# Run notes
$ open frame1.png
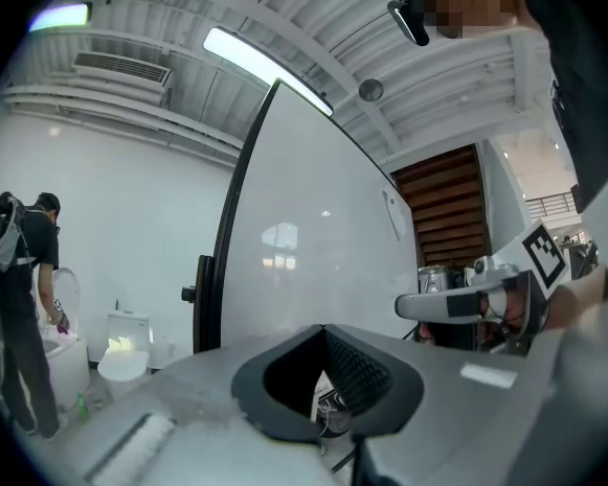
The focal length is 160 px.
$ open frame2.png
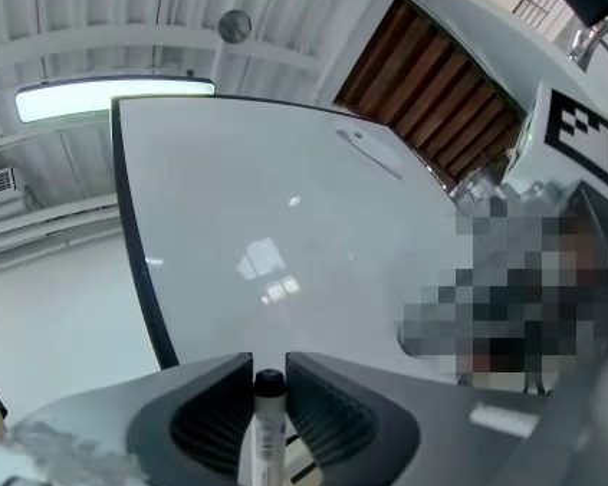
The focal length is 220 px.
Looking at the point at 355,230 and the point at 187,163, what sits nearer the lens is the point at 187,163.
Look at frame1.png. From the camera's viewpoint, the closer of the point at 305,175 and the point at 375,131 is the point at 305,175.
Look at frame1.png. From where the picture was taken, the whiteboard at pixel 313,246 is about 0.375 m away.
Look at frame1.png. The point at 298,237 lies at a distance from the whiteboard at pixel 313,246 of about 0.047 m.
